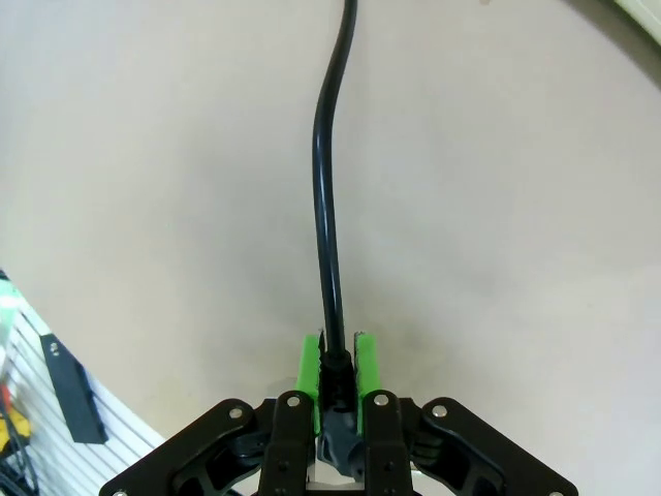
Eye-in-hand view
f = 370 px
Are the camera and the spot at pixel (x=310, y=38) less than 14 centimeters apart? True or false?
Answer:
False
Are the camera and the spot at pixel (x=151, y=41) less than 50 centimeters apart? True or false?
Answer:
True
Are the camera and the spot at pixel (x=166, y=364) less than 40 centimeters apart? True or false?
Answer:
True
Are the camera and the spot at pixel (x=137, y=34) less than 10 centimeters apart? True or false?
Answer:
False
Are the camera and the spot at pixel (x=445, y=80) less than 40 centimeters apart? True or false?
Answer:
True
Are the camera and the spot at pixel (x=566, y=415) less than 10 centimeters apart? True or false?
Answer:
False
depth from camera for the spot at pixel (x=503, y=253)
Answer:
The scene depth at the spot at pixel (x=503, y=253) is 18.9 centimeters.
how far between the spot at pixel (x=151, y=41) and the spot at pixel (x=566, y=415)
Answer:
The spot at pixel (x=151, y=41) and the spot at pixel (x=566, y=415) are 36.3 centimeters apart.
